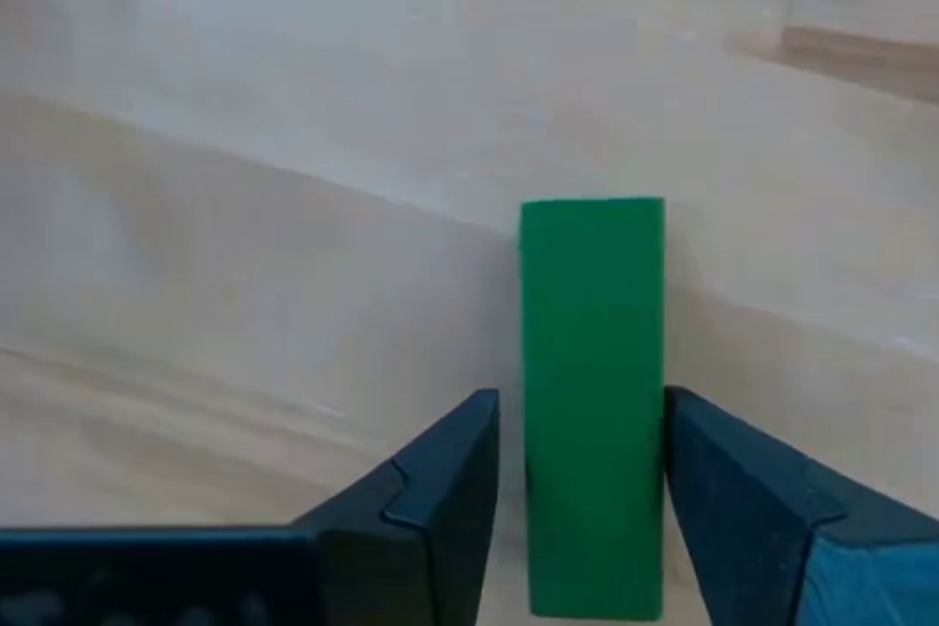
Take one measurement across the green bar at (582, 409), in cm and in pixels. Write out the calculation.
True size: about 2.3 cm
Opposite edges: (524, 409), (663, 409)
Apparent size = 663 - 524 = 139 px
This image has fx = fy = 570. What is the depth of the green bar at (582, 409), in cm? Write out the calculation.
Depth = focal length * true size / apparent size = 570 * 2.3 / 139 = 9.4 cm
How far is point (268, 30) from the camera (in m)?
0.11
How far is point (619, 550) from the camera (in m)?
0.10
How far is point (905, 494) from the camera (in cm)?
10.7
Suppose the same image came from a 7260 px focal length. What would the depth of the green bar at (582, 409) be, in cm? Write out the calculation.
Depth = focal length * true size / apparent size = 7260 * 2.3 / 139 = 120.1 cm
